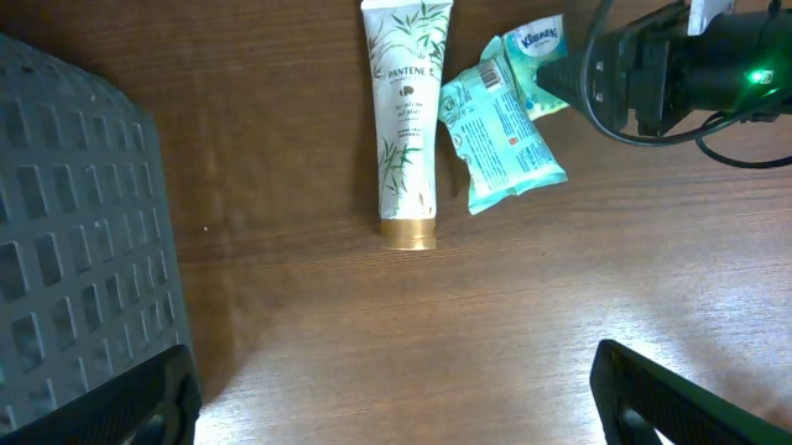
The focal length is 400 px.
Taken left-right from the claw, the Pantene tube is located 0.7 centimetres to the right.
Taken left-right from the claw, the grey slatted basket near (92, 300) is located 18.5 centimetres to the left.
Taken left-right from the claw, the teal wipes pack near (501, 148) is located 8.5 centimetres to the right.
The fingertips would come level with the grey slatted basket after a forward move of 12.5 centimetres.
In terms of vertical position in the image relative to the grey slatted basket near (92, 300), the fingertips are further down.
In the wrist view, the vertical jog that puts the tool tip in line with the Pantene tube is 7.5 centimetres up.
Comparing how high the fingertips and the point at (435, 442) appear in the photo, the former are higher.
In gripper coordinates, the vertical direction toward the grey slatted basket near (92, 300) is down.
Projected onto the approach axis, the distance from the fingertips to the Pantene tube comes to 29.6 centimetres.
